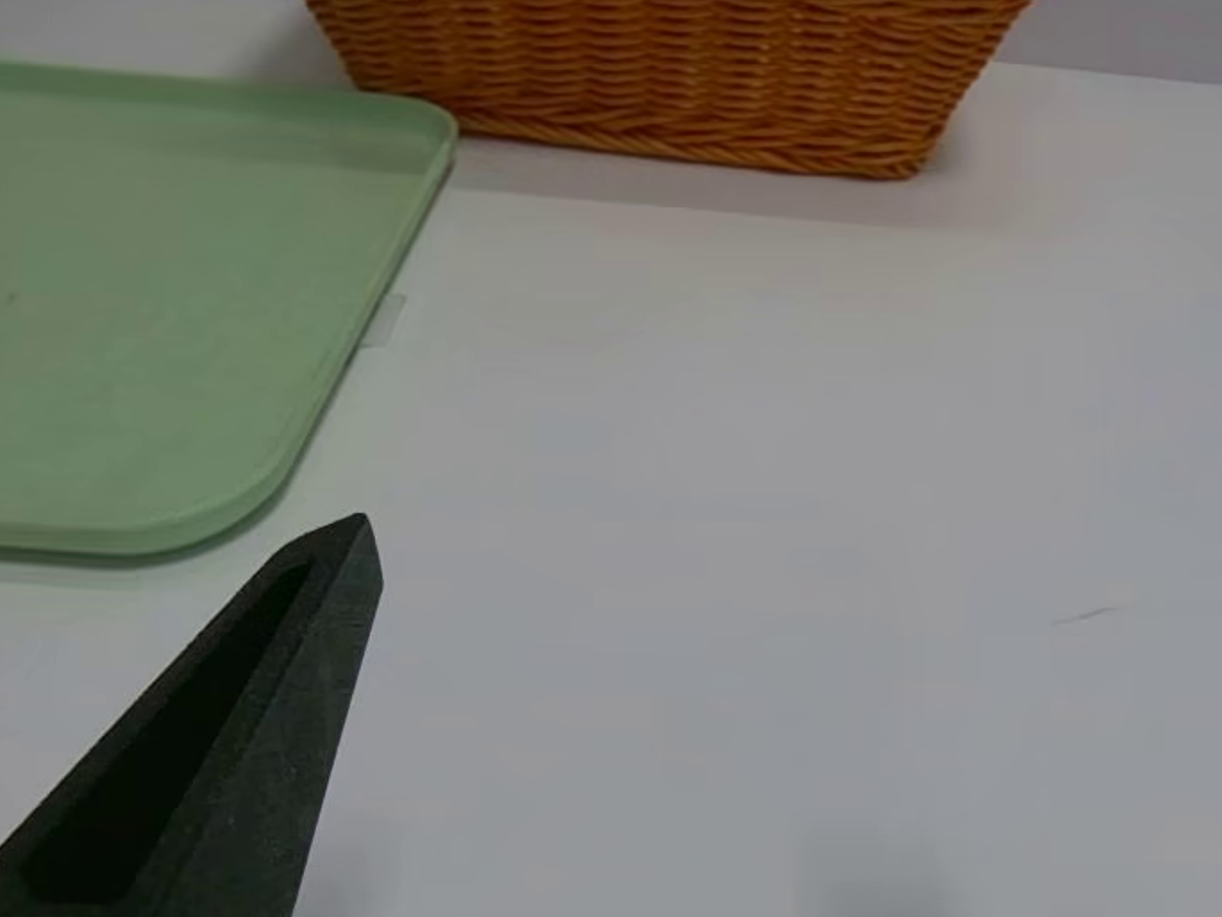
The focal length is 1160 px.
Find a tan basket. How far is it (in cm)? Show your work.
Position in the image: (774, 59)
Opposite edges: (345, 64), (981, 64)
Size in the image = 981 - 345 = 636 px
Real size ≈ 23.5 cm
Distance = focal length * real size / size in the image = 1160 * 23.5 / 636 = 42.9 cm
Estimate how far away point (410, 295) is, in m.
0.356
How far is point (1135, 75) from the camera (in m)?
0.570
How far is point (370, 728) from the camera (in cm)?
23.1
